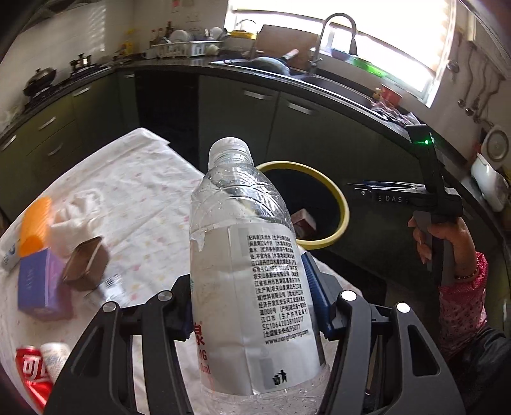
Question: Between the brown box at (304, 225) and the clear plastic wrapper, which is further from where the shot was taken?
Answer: The brown box

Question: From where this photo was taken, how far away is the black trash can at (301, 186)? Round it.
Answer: 49 centimeters

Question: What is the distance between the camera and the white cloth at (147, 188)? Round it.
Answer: 29 centimeters

